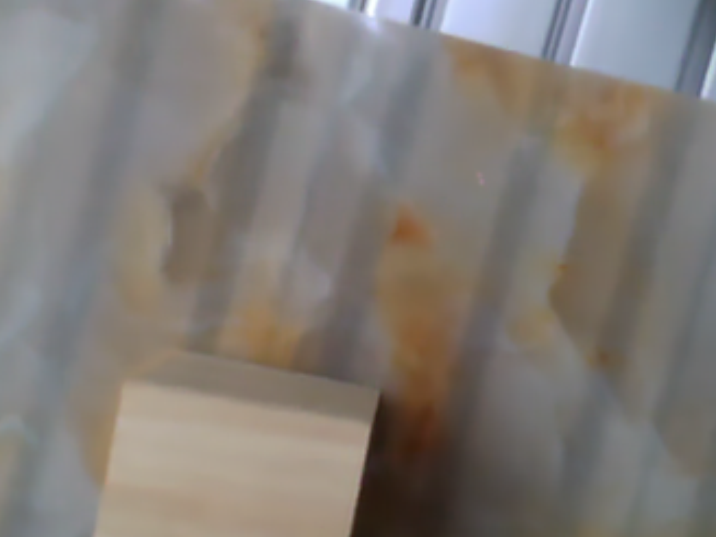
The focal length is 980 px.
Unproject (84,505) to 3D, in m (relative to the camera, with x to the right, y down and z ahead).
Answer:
(-0.081, 0.070, 0.296)

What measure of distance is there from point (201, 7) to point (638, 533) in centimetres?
20.2

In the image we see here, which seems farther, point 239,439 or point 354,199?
point 354,199

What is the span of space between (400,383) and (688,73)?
4.90 inches

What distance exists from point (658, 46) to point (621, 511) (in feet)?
0.453

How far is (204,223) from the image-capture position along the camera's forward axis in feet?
0.960

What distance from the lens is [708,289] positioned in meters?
0.287

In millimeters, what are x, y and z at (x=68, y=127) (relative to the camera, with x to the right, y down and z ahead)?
(-84, -41, 292)

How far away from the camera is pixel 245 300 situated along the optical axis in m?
0.293

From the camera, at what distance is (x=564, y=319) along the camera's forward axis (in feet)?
0.948

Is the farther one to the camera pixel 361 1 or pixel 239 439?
pixel 361 1

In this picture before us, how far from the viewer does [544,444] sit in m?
0.291

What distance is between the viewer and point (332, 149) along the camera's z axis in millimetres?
291

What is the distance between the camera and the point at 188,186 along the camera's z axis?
29.2 centimetres

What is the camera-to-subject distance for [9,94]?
0.960 ft

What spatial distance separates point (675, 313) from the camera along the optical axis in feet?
0.944

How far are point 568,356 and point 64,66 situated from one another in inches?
6.68

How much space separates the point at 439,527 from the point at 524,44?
145 mm

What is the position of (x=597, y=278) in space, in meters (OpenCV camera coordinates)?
(0.071, 0.003, 0.288)

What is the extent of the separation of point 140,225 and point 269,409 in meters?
0.086
